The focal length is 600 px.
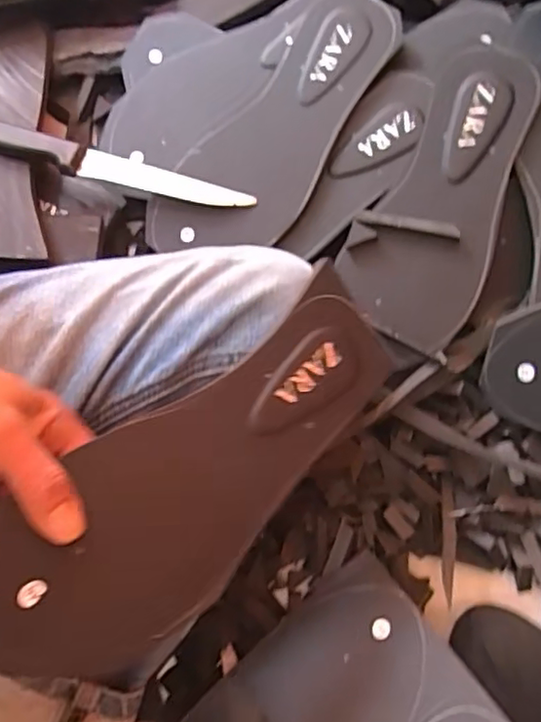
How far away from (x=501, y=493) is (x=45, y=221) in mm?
399

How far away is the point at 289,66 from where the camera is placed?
47.0 centimetres

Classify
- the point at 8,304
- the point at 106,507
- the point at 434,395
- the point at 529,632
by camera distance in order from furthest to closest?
the point at 434,395 > the point at 529,632 > the point at 8,304 > the point at 106,507

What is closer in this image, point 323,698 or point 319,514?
point 323,698

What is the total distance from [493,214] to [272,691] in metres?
0.35

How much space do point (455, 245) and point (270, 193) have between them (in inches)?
5.71

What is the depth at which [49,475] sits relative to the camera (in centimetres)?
27.1

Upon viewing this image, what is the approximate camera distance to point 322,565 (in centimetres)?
43.2

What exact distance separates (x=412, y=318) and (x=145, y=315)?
19.6 centimetres

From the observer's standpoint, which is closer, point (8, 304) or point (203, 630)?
point (8, 304)

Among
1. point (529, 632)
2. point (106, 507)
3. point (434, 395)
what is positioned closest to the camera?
point (106, 507)

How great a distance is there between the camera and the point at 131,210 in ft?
1.66

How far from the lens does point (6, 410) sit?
0.27 m

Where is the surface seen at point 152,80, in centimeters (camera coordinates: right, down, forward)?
(-10.0, -23.7, 50.4)

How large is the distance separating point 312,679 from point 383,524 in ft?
0.38

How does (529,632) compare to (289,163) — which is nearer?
(529,632)

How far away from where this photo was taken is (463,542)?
0.45 meters

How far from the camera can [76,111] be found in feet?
1.76

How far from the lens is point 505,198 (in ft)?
1.45

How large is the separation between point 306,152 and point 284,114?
3.9 cm

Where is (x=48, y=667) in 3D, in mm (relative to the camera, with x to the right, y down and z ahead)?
(-100, 138, 272)

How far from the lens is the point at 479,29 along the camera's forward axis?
0.44 meters

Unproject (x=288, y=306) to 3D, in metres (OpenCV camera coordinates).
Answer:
(0.010, -0.032, 0.353)
